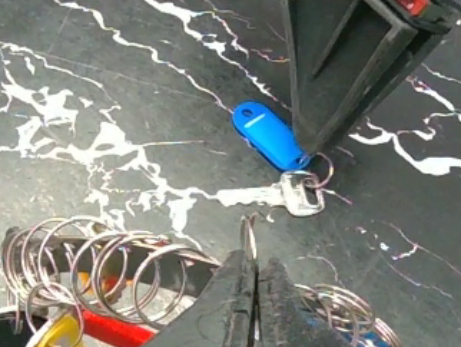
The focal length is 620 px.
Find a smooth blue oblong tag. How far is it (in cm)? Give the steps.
Location: (261, 126)
Edges: (239, 105), (302, 168)
Apparent size = √((302 - 239)² + (168 - 105)²) = 89 px
Actual size ≈ 4.8 cm
Distance = focal length · actual size / apparent size = 620 · 4.8 / 89 = 33.4 cm
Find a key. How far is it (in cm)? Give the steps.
Location: (291, 194)
Edges: (216, 193), (321, 193)
Apparent size = 321 - 216 = 105 px
Actual size ≈ 5.3 cm
Distance = focal length · actual size / apparent size = 620 · 5.3 / 105 = 31.3 cm
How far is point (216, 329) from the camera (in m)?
0.095
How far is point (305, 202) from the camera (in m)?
0.308
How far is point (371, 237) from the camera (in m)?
0.306
